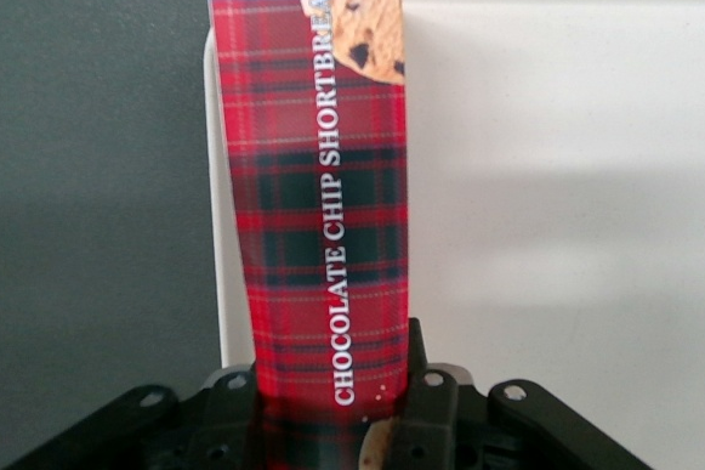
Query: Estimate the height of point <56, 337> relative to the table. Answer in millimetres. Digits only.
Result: 0
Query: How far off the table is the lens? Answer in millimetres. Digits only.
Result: 190
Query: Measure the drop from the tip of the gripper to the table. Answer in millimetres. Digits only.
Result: 37
